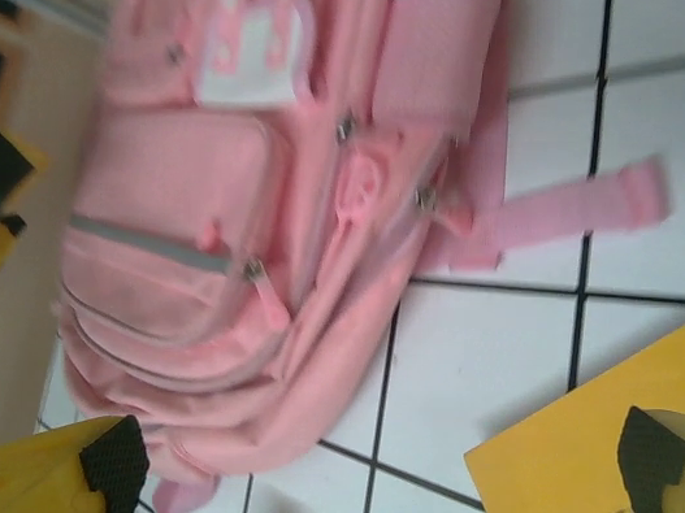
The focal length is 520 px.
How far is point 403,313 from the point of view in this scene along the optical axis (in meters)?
0.280

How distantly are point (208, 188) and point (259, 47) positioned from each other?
0.090 metres

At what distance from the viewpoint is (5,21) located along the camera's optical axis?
0.634 meters

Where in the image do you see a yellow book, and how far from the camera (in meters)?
(576,460), 0.193 meters

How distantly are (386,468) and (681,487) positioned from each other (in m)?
0.210

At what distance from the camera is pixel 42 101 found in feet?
2.158

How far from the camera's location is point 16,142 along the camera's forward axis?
1.143ft

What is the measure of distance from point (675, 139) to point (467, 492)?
0.179 meters

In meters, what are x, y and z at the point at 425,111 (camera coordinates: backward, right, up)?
(-0.237, 0.039, 0.068)

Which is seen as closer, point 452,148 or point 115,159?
point 452,148

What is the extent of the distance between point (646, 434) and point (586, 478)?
127 mm

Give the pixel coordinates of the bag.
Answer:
[239, 192]

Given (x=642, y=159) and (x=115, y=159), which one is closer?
(x=642, y=159)

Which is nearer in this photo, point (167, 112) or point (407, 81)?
point (407, 81)

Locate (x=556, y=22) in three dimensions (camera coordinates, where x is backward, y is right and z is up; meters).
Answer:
(-0.248, 0.107, 0.117)

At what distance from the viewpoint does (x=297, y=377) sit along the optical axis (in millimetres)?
277

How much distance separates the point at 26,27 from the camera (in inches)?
25.50

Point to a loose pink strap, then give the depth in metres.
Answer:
(580, 209), 0.222 metres

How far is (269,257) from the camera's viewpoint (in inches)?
11.13

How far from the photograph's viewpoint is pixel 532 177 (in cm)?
24.1
